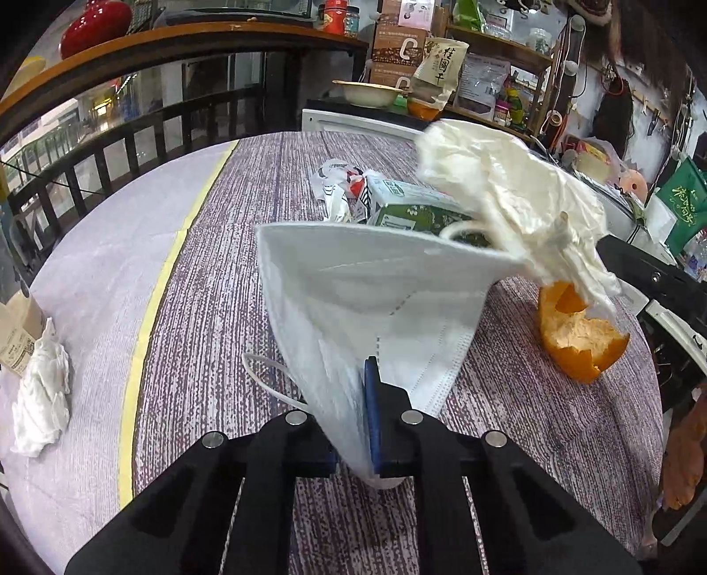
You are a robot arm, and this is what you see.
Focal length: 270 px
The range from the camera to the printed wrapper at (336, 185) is 257 mm.
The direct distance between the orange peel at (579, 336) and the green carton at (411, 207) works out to 141 mm.
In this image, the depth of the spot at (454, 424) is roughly 131 mm.
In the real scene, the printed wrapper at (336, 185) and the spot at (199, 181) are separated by 198 mm, point to point.
